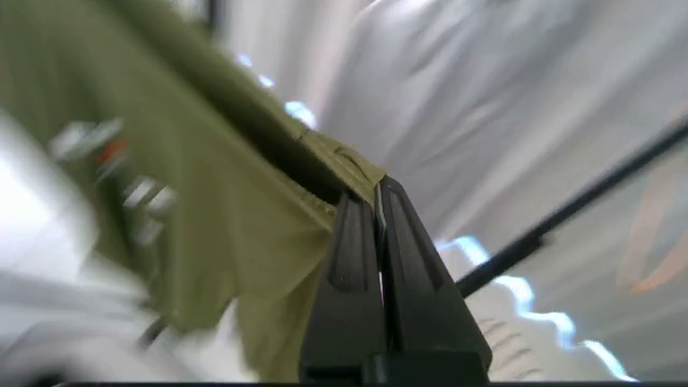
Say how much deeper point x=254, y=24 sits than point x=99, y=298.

0.58 m

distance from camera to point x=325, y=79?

1.43 m

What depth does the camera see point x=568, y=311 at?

1.31 m

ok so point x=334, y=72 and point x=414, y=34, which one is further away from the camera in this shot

point x=334, y=72

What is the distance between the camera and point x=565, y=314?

1.33 m

